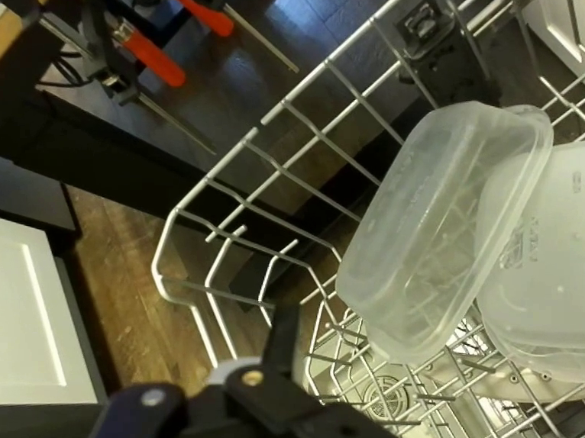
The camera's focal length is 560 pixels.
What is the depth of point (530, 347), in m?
0.383
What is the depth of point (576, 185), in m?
0.379
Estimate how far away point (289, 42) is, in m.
1.499
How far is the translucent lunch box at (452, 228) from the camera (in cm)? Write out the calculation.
Actual span ~ 10.9 cm
Edges: (378, 188), (500, 255)
Span in pixels = sqrt((500 - 378)**2 + (255 - 188)**2) = 139 px
Depth = focal length * actual span / span in pixels = 560 * 10.9 / 139 = 43.9 cm
